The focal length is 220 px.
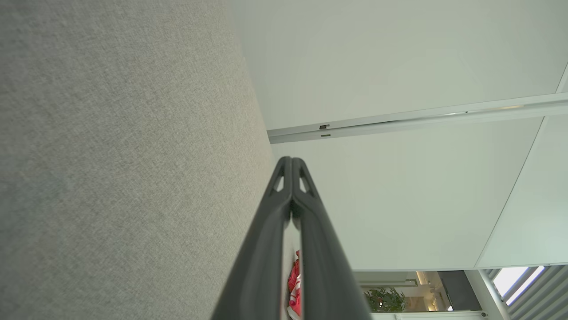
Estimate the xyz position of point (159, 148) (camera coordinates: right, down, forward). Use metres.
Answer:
(-0.099, -0.003, 0.169)

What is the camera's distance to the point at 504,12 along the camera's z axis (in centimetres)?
45.2

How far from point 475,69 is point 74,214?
778 mm

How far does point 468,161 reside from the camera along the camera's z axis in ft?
2.31

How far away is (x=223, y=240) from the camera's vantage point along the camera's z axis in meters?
0.25

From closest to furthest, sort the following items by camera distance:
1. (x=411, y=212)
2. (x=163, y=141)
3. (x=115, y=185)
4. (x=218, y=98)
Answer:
(x=115, y=185) < (x=163, y=141) < (x=218, y=98) < (x=411, y=212)

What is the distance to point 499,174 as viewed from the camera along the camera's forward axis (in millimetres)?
718

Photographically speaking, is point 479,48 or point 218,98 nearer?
point 218,98

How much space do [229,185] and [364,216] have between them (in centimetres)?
78.5

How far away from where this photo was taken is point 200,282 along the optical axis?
203mm

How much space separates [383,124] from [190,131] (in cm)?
61.4

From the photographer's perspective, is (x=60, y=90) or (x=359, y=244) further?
(x=359, y=244)

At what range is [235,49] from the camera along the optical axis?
339mm

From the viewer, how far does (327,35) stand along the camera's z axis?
557mm

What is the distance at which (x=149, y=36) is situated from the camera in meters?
0.17

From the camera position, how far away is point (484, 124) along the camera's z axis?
0.62m

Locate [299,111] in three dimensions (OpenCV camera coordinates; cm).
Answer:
(5.1, -13.5, 71.8)

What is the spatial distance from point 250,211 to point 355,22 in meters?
0.51

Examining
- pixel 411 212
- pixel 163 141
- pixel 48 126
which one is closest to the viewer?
pixel 48 126

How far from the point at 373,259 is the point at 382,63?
935 mm

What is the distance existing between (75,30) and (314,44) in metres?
0.56

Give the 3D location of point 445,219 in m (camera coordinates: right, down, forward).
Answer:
(0.673, 0.279, 0.877)

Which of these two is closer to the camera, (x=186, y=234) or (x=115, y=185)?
(x=115, y=185)
